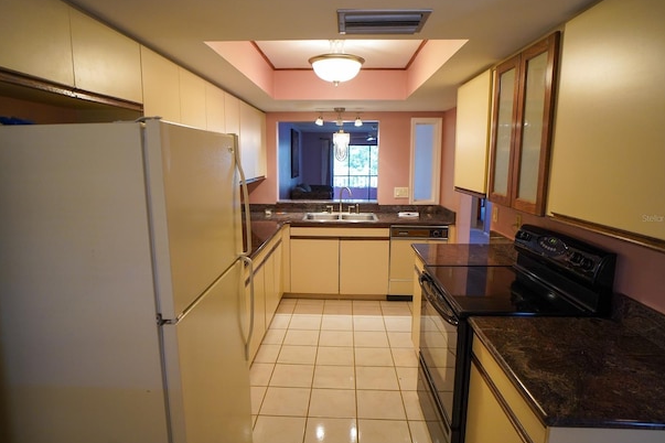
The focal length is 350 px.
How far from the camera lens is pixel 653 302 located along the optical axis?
4.29 feet

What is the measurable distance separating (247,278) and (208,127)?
109cm

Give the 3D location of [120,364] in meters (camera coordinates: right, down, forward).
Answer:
(-0.63, 0.43, 1.06)

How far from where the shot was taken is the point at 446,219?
3805 millimetres

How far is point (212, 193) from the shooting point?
4.21 ft

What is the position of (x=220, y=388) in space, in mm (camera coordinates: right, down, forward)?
(-438, 649, 1378)

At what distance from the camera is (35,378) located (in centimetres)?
107

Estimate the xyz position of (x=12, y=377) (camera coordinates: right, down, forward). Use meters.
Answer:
(-0.97, 0.47, 1.07)

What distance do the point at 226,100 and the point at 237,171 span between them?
152 centimetres

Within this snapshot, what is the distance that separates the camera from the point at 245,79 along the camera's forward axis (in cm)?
254

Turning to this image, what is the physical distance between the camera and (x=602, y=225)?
3.94 feet

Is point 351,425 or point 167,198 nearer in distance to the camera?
point 167,198

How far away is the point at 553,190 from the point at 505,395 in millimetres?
876

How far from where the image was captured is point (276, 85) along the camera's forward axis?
3250 mm

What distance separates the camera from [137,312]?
1025 mm

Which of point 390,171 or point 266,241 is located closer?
point 266,241

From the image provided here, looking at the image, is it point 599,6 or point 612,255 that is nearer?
point 599,6

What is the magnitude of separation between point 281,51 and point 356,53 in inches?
23.5

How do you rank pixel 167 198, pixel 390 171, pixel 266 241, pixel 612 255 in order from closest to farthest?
1. pixel 167 198
2. pixel 612 255
3. pixel 266 241
4. pixel 390 171

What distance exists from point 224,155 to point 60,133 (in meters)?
0.55

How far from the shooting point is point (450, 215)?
383 centimetres

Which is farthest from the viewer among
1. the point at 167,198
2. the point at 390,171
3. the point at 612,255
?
the point at 390,171

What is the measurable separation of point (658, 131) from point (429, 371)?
152cm
